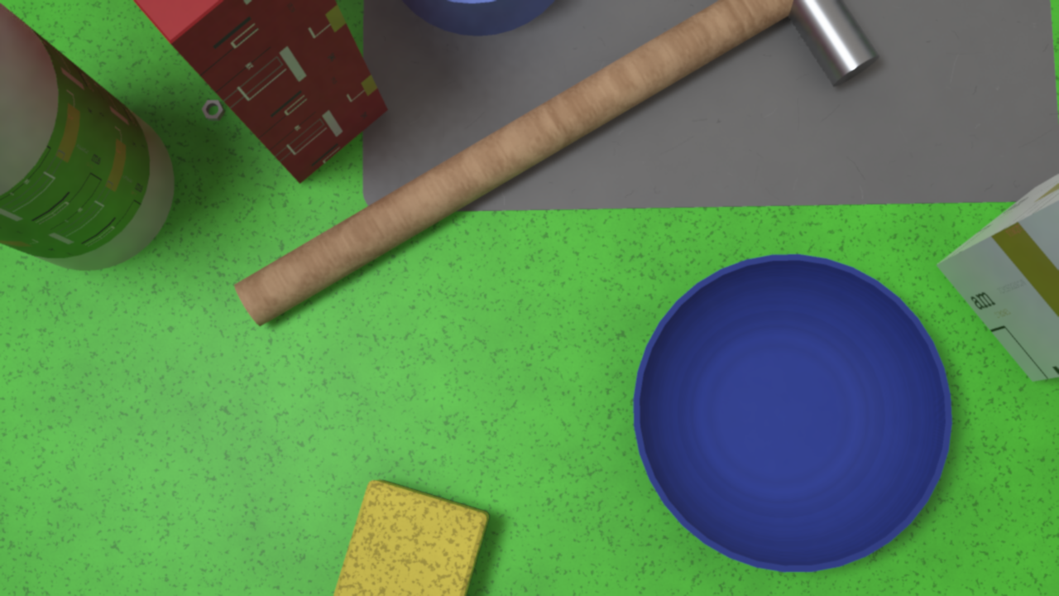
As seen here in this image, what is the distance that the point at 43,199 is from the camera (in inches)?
20.98

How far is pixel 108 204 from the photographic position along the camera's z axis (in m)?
0.587

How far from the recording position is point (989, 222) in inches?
25.62

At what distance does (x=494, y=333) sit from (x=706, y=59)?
0.175 meters

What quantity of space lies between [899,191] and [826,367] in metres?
0.099

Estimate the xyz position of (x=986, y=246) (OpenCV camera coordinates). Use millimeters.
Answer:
(206, -23, 576)

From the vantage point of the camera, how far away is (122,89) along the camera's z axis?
0.670 metres

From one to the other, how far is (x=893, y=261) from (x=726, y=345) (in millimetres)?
96

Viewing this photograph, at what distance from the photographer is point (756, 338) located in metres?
0.642

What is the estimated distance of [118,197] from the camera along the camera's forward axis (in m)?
0.593

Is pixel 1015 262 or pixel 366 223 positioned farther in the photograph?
pixel 366 223

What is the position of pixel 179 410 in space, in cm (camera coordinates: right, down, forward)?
(-17.7, 5.7, 64.8)

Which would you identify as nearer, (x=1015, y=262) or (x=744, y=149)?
(x=1015, y=262)

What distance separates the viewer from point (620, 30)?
0.667 meters

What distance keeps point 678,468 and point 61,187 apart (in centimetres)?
30.9

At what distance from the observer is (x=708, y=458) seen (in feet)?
2.079

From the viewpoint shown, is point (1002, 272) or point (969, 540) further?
point (969, 540)
